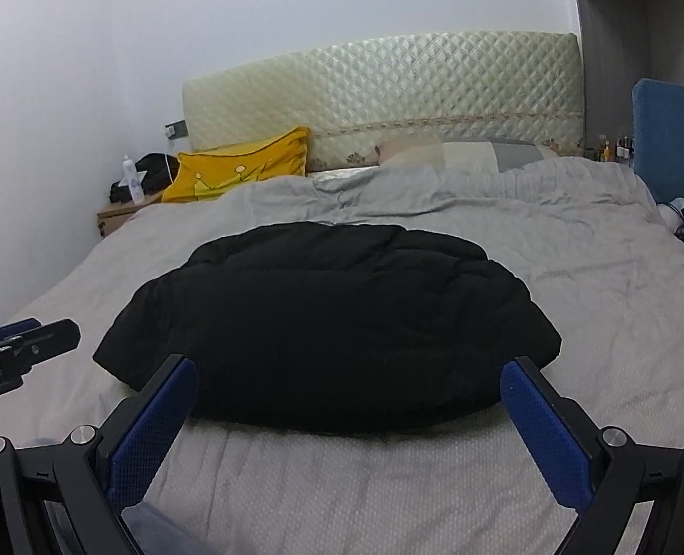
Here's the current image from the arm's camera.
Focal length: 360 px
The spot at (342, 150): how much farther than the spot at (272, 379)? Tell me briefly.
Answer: 102.6 cm more distance.
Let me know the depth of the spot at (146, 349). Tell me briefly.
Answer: 40.8 cm, roughly.
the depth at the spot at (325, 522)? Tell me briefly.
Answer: It's 29.2 cm away.
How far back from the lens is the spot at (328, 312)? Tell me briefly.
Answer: Depth: 36.7 cm.
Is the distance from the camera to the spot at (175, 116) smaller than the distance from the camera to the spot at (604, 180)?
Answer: no
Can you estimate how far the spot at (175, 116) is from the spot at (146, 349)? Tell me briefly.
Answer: It comes to 155.3 cm.
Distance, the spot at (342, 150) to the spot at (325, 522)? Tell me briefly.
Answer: About 131.6 cm.
